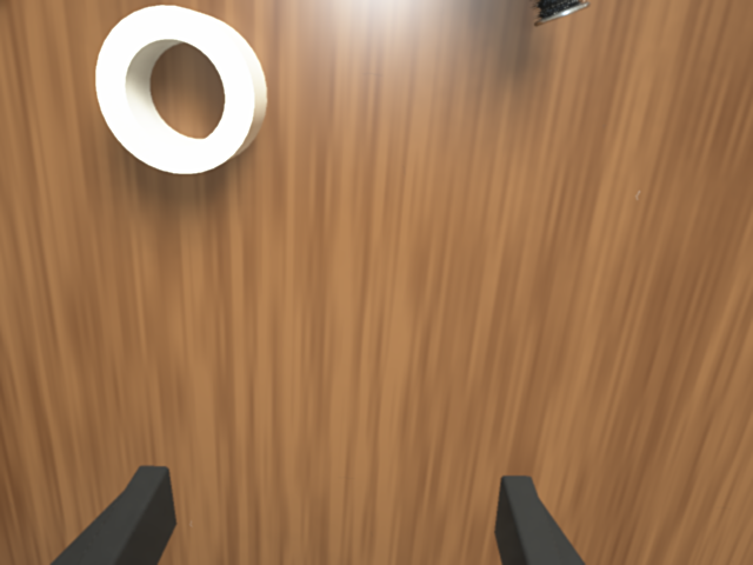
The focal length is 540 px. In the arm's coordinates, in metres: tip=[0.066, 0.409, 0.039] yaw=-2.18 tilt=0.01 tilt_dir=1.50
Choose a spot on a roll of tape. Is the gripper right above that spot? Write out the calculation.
Roll of tape: pixel (134, 97)
Spot straight below the gripper: (359, 326)
Gap right in the image: about -0.073 m
Gap up in the image: about 0.086 m
Image right, in the arm's axes = (cos(yaw), sin(yaw)) = (cos(-2.18), sin(-2.18)) = (-0.572, -0.820)
Image up, in the arm's axes = (-sin(yaw), cos(yaw)) = (0.820, -0.572)
Move = gap right * image right + gap up * image up = -0.073 * (-0.572, -0.820) + 0.086 * (0.820, -0.572) = (0.112, 0.011) m
Target = tip + move = (0.066, 0.409) + (0.112, 0.011) = (0.178, 0.420) m
Length of the move = sqrt(0.112^2 + 0.011^2) = 0.113 m
Lined up (within 0.02 m)? 0.113 >= 0.02, so no
